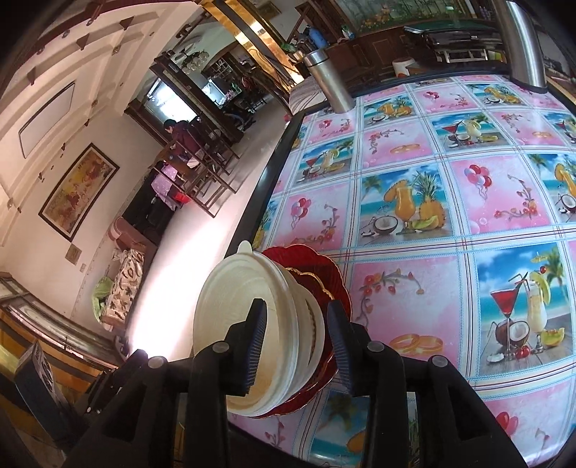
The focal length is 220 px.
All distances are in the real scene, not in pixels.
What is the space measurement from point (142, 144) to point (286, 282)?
5392 millimetres

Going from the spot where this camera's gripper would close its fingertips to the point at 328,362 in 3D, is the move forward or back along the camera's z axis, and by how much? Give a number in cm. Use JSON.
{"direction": "forward", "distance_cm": 4.7}

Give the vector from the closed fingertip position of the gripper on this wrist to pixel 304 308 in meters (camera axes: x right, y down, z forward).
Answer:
(0.007, 0.009, 0.034)

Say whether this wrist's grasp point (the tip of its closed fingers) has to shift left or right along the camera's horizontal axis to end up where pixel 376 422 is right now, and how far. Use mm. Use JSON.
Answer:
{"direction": "right", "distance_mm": 22}

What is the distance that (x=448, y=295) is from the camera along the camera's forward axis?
6.82 inches

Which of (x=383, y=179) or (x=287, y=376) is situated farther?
(x=383, y=179)

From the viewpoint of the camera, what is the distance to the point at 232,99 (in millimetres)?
4221

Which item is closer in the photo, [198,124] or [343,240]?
[343,240]

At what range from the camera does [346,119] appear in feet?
1.525

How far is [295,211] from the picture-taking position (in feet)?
1.217

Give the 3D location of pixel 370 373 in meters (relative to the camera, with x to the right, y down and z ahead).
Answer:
(0.028, 0.045, 0.067)

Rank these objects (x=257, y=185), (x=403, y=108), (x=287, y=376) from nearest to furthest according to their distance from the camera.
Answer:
(x=287, y=376)
(x=403, y=108)
(x=257, y=185)

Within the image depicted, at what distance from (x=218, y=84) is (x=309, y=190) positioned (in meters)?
6.198

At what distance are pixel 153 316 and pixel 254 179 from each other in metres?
1.984

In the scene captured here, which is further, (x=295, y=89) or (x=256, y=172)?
(x=256, y=172)

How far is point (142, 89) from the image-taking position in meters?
3.014

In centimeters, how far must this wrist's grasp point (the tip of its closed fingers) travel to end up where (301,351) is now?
4.4

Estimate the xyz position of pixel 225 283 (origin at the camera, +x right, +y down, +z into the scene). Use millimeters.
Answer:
(-67, 35, 213)

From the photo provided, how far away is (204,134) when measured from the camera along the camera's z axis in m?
2.687

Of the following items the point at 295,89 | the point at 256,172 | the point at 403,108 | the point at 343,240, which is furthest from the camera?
the point at 256,172

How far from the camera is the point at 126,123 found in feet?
10.816

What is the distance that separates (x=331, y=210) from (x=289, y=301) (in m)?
0.206

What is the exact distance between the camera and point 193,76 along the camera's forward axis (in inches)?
155.31

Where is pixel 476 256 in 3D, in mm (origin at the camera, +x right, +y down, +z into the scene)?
(188, 8, 171)

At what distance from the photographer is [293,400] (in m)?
0.160

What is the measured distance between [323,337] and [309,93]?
1.554 meters

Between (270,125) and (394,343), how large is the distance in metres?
3.783
